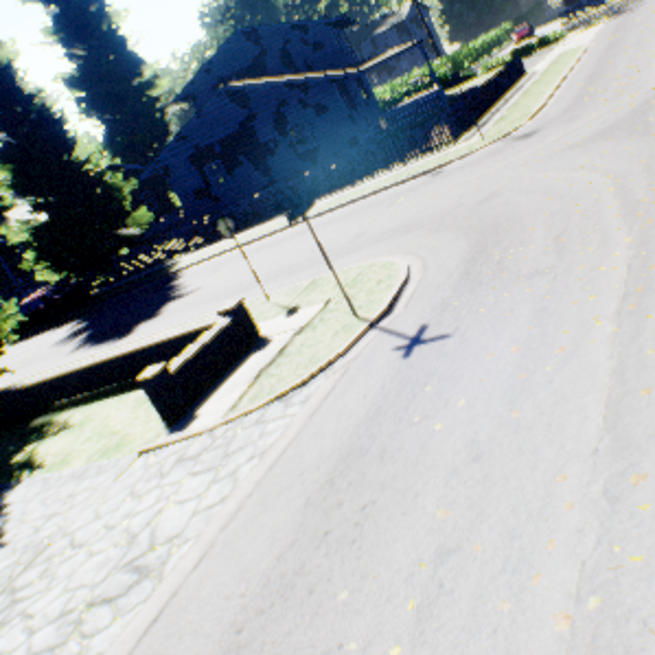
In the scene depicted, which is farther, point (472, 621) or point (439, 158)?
point (439, 158)

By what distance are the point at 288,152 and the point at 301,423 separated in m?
28.5

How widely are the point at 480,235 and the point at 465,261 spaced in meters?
1.32

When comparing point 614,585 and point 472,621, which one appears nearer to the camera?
point 614,585

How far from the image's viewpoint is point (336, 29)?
155 ft

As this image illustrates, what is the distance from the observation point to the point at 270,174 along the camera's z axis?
37.1 metres

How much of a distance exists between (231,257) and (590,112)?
14597 millimetres

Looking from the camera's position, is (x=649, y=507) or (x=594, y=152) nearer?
(x=649, y=507)

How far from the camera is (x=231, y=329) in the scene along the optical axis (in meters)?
14.4

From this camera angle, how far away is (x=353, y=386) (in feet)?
33.7

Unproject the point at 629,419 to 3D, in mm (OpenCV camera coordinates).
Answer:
(2815, 833, 6386)

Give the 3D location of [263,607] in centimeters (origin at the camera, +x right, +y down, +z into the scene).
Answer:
(-54, 250, 678)

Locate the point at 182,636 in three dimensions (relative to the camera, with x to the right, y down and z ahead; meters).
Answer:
(-1.30, 2.81, 7.05)

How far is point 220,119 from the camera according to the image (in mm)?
36315

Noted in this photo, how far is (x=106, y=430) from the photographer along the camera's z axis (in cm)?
1455

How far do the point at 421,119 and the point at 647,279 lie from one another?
3778 cm

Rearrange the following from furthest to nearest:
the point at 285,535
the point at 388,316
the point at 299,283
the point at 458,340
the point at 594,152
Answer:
the point at 299,283, the point at 594,152, the point at 388,316, the point at 458,340, the point at 285,535

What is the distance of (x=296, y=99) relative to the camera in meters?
35.4

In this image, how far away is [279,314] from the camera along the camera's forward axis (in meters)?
15.8

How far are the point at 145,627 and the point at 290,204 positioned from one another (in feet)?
23.2

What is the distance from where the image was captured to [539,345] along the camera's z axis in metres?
8.53

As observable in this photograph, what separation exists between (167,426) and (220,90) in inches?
1047

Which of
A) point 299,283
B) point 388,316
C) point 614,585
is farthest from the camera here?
point 299,283
